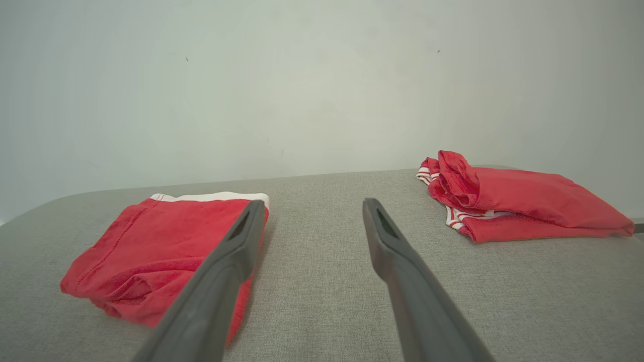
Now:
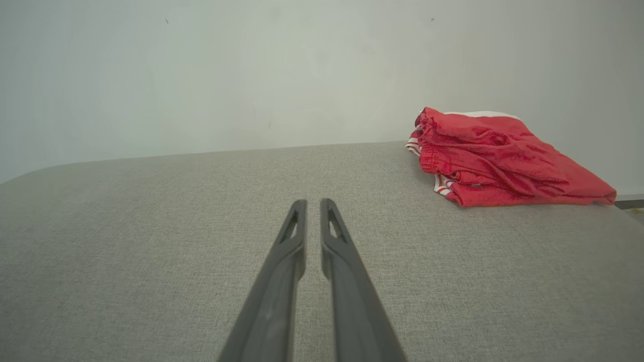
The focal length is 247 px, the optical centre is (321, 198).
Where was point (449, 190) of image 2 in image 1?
[461, 224]
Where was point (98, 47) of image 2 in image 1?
[123, 83]
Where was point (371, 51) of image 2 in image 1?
[380, 82]
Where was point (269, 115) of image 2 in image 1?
[282, 144]
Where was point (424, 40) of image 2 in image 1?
[431, 71]
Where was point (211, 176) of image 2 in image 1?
hidden
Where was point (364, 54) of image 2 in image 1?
[372, 85]
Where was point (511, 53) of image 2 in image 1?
[518, 80]
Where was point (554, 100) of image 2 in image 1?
[565, 124]
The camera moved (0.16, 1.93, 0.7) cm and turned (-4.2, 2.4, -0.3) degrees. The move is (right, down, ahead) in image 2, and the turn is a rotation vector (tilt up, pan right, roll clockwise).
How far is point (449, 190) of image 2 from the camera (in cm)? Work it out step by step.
In image 1: (461, 224)
Lens distortion: small
With the camera's turn undone = (461, 224) rotated by (4.2, -2.4, 0.3) degrees = (447, 206)
Disparity in y = 206 - 190 = 16 px
Pixels from centre = 206 - 198 = 8 px
Depth = (focal length * move down - pixels from centre * move ahead) / disparity = (247 * 1.93 - 8 * 0.7) / 16 = (476.71 - 5.6) / 16 = 471.11 / 16 = 29.4 cm
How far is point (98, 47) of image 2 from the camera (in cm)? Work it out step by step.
In image 1: (123, 83)
Lens distortion: too large to triangulate
Estimated depth ~ 55.6 cm
